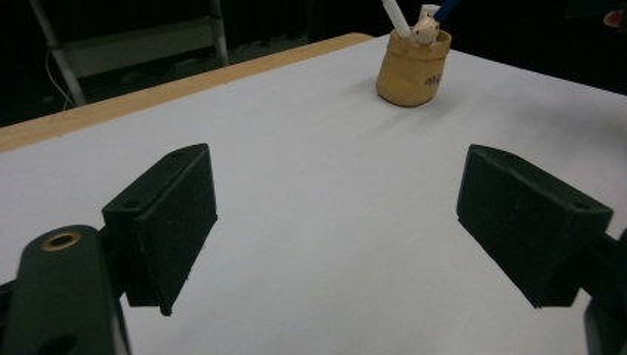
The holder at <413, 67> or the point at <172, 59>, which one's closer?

the holder at <413, 67>

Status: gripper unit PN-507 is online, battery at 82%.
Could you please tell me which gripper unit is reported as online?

The gripper unit reported as online is PN-507.

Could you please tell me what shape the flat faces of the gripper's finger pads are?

Roughly rectangular

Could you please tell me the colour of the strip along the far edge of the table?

The strip along the far edge is a light wood brown.

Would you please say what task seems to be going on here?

No clear task; the open gripper is empty

